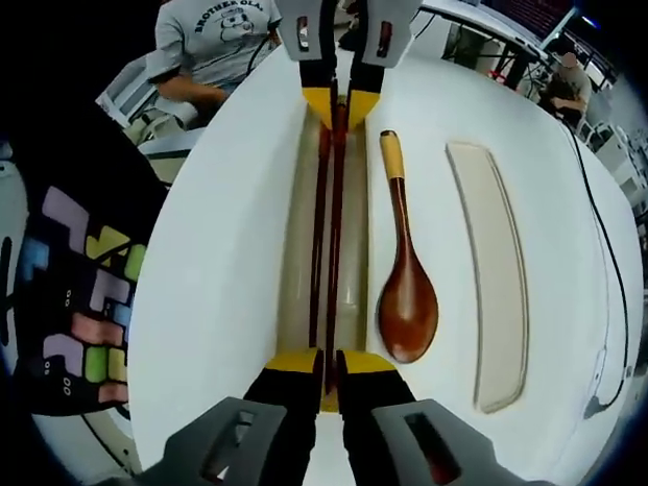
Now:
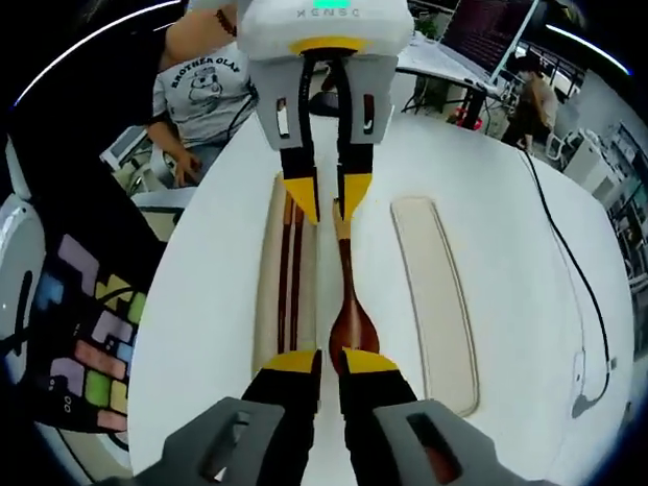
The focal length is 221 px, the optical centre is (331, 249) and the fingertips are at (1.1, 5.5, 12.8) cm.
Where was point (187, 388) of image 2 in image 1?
[193, 364]
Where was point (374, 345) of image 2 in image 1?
[432, 311]
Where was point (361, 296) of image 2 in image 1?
[417, 248]
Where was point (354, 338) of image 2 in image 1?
[407, 303]
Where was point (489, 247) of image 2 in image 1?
[544, 211]
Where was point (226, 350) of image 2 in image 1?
[241, 316]
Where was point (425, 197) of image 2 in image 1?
[481, 146]
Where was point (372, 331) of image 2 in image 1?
[429, 292]
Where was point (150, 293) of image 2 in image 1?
[150, 245]
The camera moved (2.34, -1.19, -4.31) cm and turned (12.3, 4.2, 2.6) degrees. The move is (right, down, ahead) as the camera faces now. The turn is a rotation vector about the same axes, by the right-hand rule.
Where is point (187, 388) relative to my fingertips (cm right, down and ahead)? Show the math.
Match in image 1: (193, 364)
Lens distortion: too large to triangulate
Depth ≈ 14.1 cm
Right of the camera ≈ -13.4 cm
Down from the camera ≈ 12.9 cm
Offset = (right, down, depth) - fingertips = (-13.4, 12.9, 14.1) - (1.1, 5.5, 12.8) = (-14.5, 7.4, 1.3) cm
Between the fingers? no
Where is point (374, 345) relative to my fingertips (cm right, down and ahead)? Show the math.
Match in image 1: (432, 311)
Lens distortion: too large to triangulate
Depth ≈ 16.2 cm
Right of the camera ≈ 3.4 cm
Down from the camera ≈ 7.6 cm
Offset = (right, down, depth) - fingertips = (3.4, 7.6, 16.2) - (1.1, 5.5, 12.8) = (2.3, 2.1, 3.4) cm
Between the fingers? no
